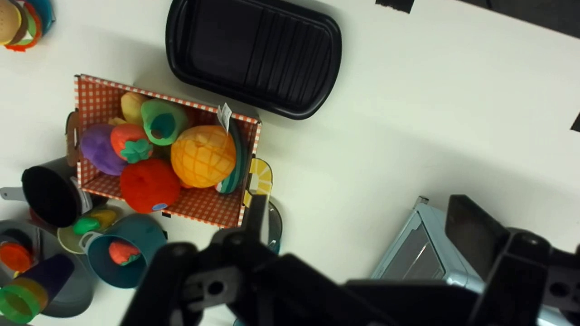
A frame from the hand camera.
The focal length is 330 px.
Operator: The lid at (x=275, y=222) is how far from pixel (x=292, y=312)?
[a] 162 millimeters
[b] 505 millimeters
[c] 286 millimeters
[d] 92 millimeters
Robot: b
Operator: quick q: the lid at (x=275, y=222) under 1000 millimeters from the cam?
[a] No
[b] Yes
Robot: b
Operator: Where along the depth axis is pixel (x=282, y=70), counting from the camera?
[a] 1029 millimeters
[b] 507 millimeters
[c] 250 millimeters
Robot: b
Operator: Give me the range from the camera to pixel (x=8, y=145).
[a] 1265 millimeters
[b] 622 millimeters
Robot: b
